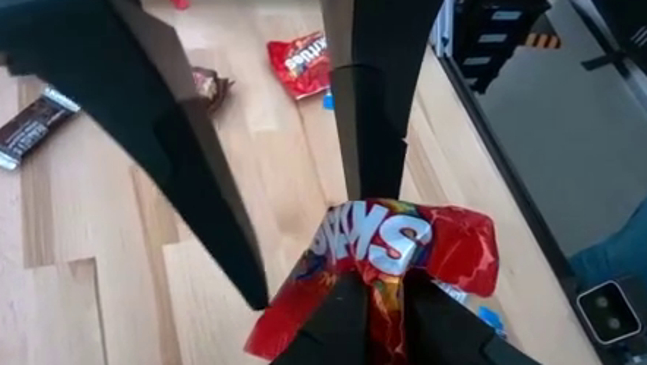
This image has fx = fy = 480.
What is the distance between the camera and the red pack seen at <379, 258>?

9.4 cm.

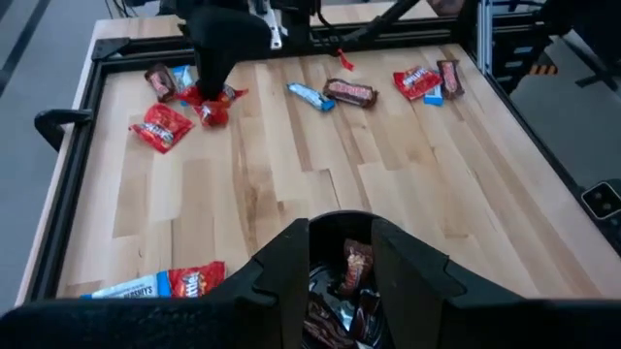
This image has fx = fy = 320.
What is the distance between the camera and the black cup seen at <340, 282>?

37.4 cm.

